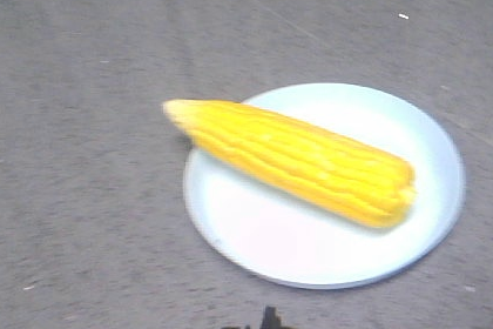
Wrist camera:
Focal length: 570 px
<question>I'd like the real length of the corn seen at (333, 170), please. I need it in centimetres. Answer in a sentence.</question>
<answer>The span of the corn seen at (333, 170) along its longest direction is 18.6 cm.</answer>
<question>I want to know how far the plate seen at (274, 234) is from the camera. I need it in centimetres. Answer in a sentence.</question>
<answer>The camera is separated from the plate seen at (274, 234) by 37.8 cm.</answer>
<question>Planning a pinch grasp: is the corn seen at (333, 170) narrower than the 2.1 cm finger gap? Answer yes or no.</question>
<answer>No</answer>
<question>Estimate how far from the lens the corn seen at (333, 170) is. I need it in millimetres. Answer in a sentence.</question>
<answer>From where the picture was taken, the corn seen at (333, 170) is about 350 mm away.</answer>
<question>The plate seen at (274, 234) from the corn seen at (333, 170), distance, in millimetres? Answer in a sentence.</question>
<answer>The actual distance between the plate seen at (274, 234) and the corn seen at (333, 170) is close to 60 mm.</answer>
